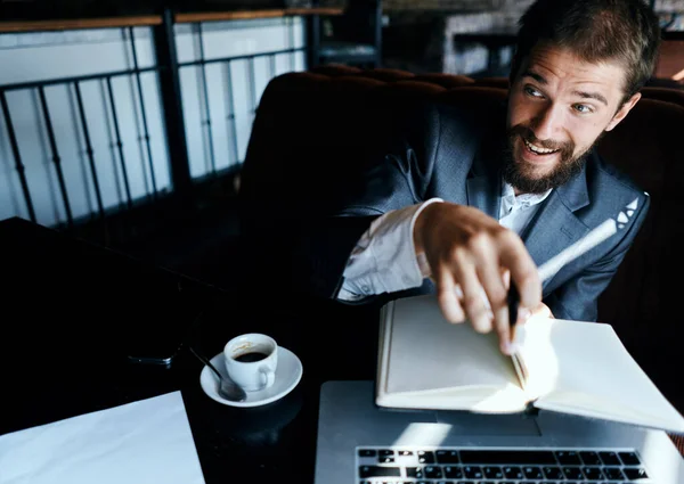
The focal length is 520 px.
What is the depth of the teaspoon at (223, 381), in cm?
80.8
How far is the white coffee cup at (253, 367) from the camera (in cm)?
81.9
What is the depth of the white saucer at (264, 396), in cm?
83.1
